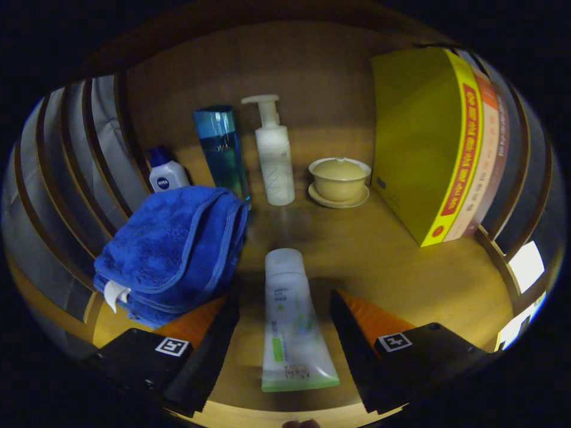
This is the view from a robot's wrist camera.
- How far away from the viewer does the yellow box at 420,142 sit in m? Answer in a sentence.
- As far as I can tell, the yellow box at 420,142 is 0.172 m from the camera.
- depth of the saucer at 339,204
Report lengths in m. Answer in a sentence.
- Looking through the camera, the saucer at 339,204 is about 0.287 m away.
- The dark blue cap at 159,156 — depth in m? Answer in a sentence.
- The camera is separated from the dark blue cap at 159,156 by 0.245 m.
